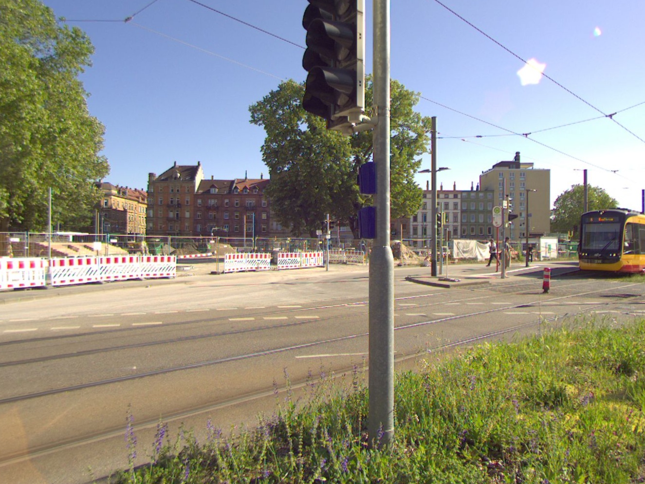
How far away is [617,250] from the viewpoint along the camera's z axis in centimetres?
2450

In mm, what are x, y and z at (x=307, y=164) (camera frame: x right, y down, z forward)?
(-1500, -7704, 49201)

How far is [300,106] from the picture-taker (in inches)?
126

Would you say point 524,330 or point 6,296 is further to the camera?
point 6,296

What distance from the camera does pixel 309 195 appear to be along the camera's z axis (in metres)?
51.3

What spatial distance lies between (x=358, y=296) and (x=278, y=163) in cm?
4416

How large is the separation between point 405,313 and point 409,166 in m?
44.1

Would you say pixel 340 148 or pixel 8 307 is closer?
pixel 8 307

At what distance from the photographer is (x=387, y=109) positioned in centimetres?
291

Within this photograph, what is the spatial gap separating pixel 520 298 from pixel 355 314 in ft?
19.2

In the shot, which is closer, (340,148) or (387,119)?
(387,119)

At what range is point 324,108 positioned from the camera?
9.65 feet

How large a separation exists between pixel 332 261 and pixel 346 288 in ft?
67.3

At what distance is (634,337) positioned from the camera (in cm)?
659

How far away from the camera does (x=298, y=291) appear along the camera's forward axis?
14476 millimetres

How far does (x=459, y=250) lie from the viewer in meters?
42.1

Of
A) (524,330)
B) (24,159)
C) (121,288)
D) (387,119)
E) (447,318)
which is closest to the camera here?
(387,119)

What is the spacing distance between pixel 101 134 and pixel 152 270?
86.5 feet

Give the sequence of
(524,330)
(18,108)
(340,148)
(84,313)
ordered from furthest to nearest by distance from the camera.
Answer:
(340,148), (18,108), (84,313), (524,330)

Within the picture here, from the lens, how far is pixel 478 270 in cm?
2406

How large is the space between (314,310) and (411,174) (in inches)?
1898

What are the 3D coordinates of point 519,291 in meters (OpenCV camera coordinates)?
(6.11, 1.48, 15.04)

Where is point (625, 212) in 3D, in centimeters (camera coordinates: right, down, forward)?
(1569, -147, 2518)
